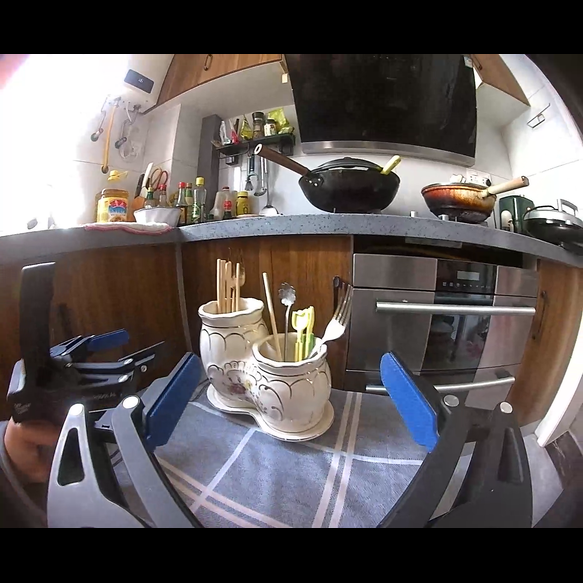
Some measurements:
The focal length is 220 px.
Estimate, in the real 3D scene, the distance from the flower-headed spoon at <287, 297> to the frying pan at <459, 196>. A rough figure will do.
69 cm
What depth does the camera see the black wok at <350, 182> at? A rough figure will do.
58 cm
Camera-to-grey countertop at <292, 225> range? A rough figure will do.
47 cm
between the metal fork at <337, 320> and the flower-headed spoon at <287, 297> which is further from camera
The flower-headed spoon
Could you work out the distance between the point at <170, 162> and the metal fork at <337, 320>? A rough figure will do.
107 cm
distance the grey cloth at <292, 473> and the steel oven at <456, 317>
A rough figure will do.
49 cm
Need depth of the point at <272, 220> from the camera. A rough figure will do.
47 cm
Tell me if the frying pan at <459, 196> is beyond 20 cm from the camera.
Yes
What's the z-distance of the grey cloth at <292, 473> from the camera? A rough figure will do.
18 cm
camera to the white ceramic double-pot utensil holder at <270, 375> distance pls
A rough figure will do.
21 cm
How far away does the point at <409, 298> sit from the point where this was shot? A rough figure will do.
46 cm
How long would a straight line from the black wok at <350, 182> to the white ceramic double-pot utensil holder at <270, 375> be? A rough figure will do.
58 cm
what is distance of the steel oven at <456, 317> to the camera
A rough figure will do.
43 cm
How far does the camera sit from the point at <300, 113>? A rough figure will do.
78 cm
